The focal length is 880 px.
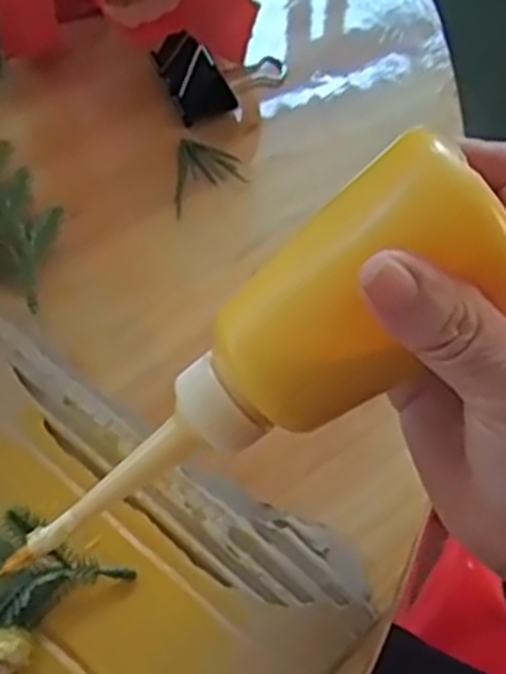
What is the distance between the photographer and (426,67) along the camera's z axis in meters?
0.46

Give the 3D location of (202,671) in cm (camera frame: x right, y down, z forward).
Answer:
(-1.7, 11.0, 28.3)

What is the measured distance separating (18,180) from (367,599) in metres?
0.23

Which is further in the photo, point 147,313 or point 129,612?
point 147,313

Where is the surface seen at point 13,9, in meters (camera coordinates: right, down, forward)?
(-0.106, -0.144, 0.409)

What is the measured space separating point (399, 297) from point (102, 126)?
294 mm

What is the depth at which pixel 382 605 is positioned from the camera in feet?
0.99

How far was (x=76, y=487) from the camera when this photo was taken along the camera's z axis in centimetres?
31.6

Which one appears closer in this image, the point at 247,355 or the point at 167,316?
the point at 247,355

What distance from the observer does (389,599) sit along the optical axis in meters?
0.30

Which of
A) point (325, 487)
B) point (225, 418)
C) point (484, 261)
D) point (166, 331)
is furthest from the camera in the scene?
point (166, 331)

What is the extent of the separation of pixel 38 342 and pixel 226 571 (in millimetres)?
122

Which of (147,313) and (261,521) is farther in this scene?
(147,313)

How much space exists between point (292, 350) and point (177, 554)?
10.7 cm

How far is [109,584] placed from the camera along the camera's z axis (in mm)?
297

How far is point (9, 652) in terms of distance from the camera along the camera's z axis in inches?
10.51

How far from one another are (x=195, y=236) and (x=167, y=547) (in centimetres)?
14.9

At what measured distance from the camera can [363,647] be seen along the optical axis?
0.955 feet

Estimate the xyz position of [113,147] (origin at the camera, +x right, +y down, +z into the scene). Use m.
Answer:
(-0.073, -0.099, 0.476)

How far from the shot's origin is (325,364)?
0.771 feet

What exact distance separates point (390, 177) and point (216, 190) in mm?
189

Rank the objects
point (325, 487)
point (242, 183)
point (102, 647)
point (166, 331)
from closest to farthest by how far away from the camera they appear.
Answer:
point (102, 647)
point (325, 487)
point (166, 331)
point (242, 183)

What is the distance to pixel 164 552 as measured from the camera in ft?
1.00
